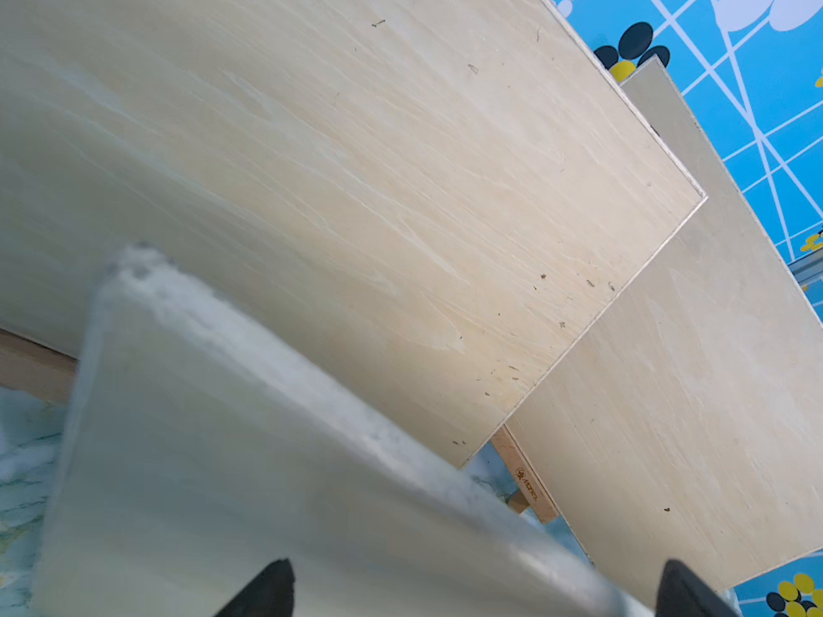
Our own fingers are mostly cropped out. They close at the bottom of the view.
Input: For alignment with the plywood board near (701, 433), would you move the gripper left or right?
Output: right
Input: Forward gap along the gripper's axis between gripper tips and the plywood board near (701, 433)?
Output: ~27.2 cm
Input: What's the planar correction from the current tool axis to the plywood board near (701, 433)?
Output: 23.0 cm to the right, 17.3 cm down
